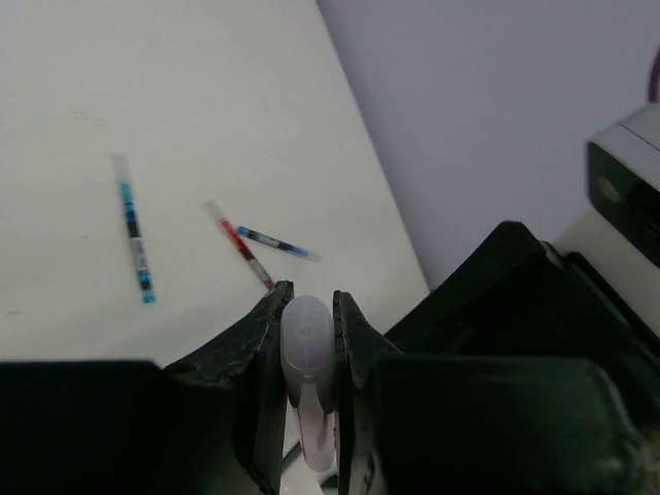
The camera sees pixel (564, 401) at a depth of 3.2 cm.
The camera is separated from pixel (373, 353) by 8.6 cm.
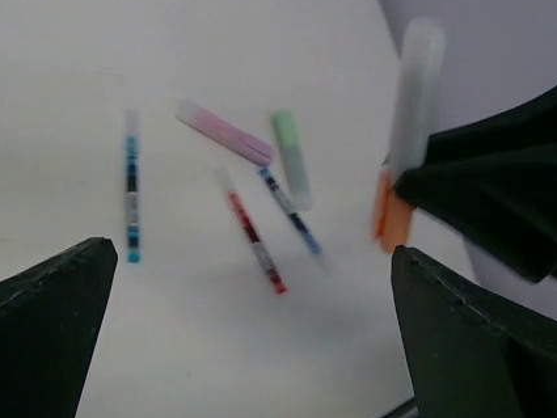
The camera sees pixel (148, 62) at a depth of 49.4 cm.
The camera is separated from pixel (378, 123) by 74.8 cm.
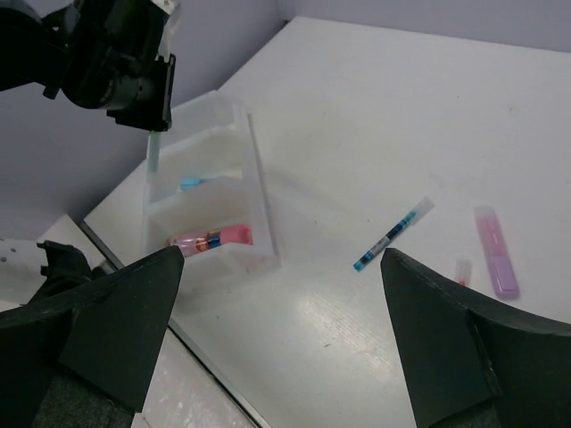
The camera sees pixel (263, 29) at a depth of 89.4 cm.
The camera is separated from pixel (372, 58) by 69.4 cm.
